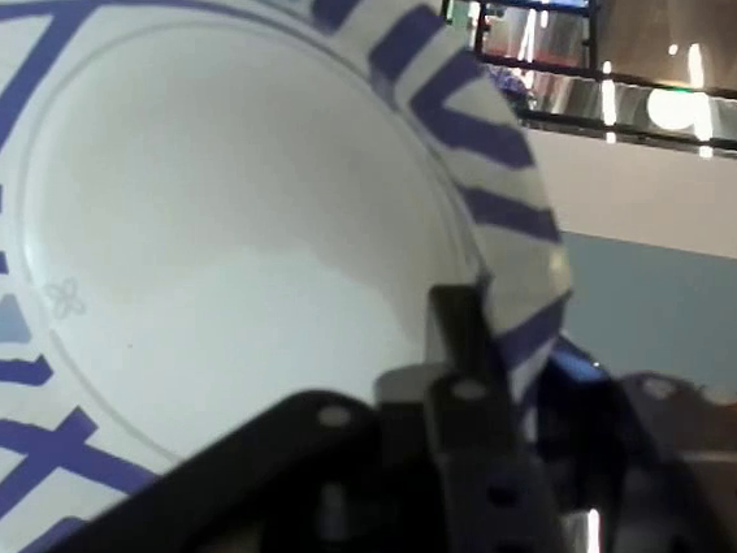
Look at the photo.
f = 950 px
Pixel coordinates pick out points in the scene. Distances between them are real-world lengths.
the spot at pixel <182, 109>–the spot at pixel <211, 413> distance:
69mm
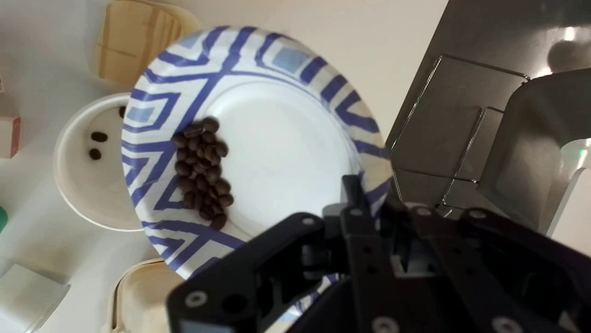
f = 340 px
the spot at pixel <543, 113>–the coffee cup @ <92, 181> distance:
1552mm
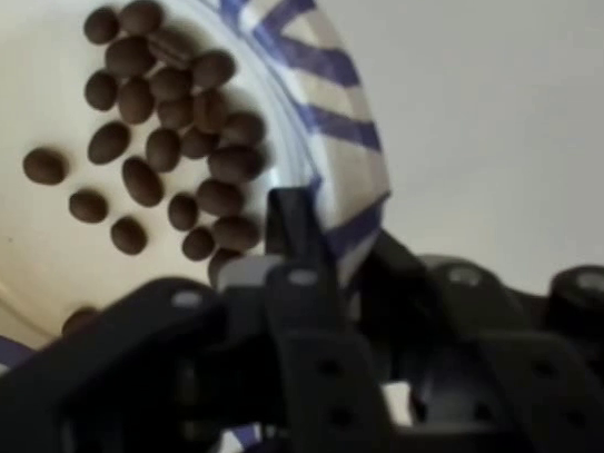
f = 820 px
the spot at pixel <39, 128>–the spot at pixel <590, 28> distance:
172mm
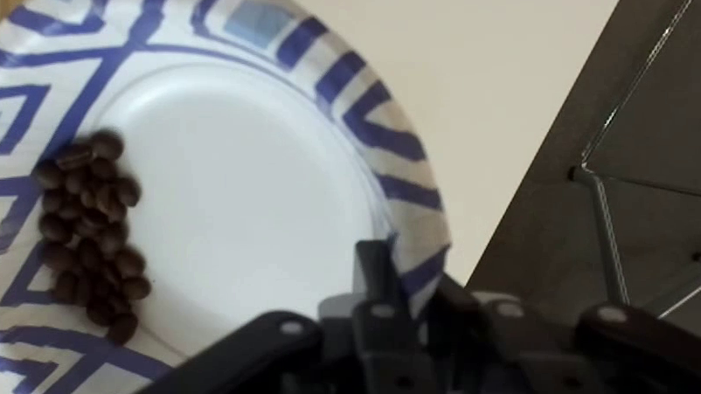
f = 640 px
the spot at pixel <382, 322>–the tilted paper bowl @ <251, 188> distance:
85mm
